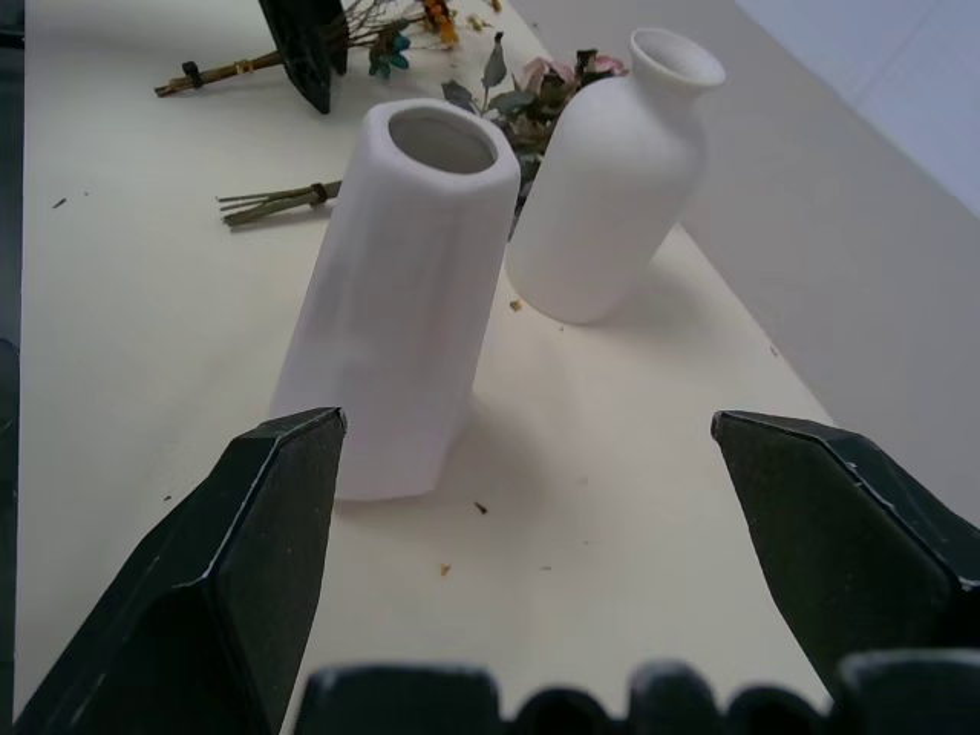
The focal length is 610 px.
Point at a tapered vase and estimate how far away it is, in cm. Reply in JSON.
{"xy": [401, 293], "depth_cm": 16.7}
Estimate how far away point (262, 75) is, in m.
0.406
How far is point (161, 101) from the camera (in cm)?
35.9
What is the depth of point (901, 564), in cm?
6.2
